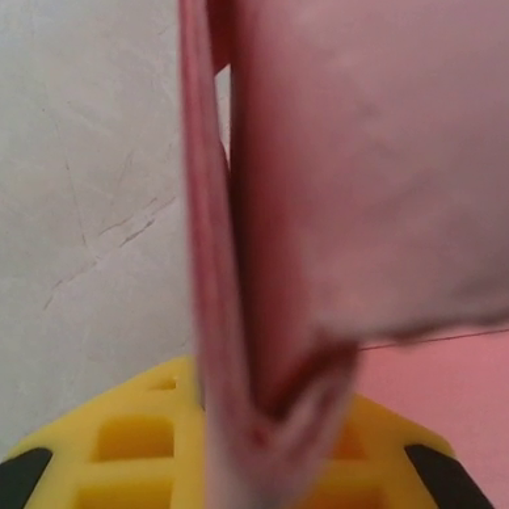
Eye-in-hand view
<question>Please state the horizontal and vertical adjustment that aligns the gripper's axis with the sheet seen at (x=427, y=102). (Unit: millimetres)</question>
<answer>right: 40, then up: 44</answer>
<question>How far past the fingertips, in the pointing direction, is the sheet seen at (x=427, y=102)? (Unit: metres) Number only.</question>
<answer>0.031</answer>
